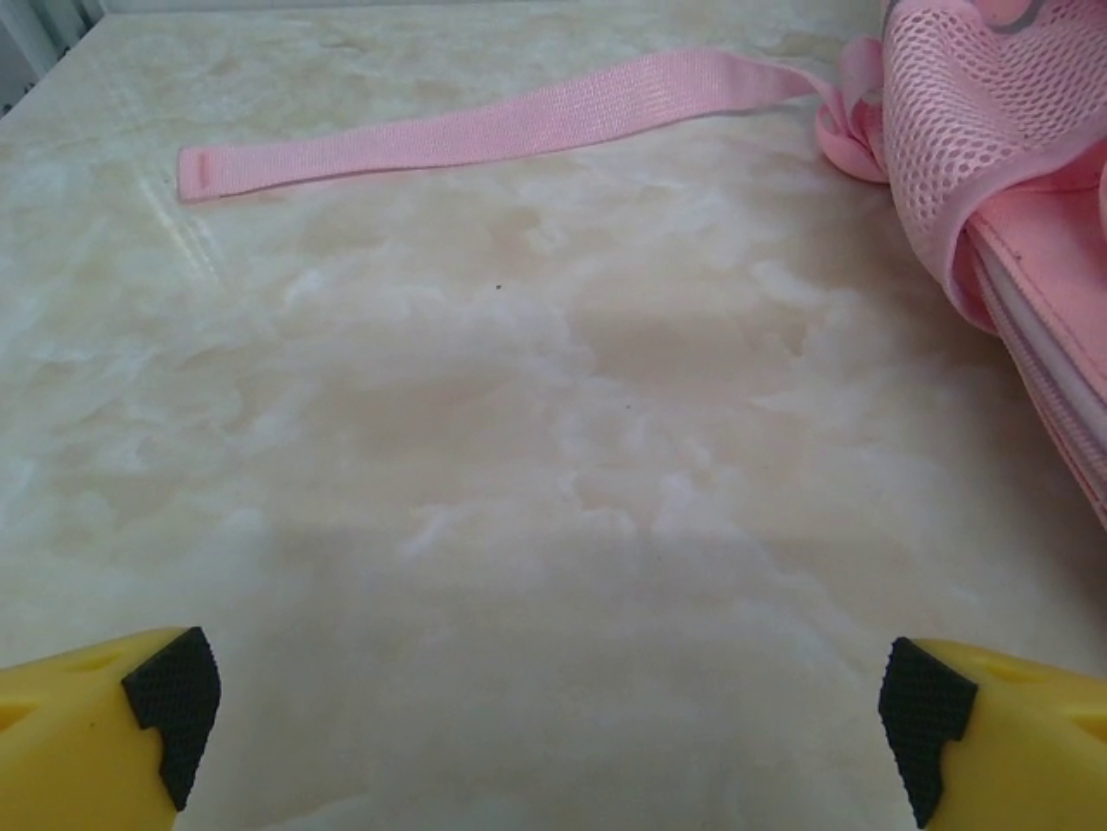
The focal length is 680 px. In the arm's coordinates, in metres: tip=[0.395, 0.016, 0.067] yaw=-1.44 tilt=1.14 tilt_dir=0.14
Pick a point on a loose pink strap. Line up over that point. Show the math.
Loose pink strap: pixel (467, 130)
Spot straight below the gripper: (552, 765)
Error right in the image ≈ -0.034 m
Error up in the image ≈ 0.238 m
Image right, in the arm's axes = (cos(yaw), sin(yaw)) = (cos(-1.44), sin(-1.44)) = (0.130, -0.991)
Image up, in the arm's axes = (-sin(yaw), cos(yaw)) = (0.991, 0.130)
Move = error right × image right + error up × image up = -0.034 × (0.130, -0.991) + 0.238 × (0.991, 0.130) = (0.231, 0.065) m
Goal = tip + move = (0.395, 0.016) + (0.231, 0.065) = (0.626, 0.081) m
Length of the move = √(0.231² + 0.065²) = 0.240 m
Lined up before the move (within 0.02 m)? 0.240 ≥ 0.02, so no
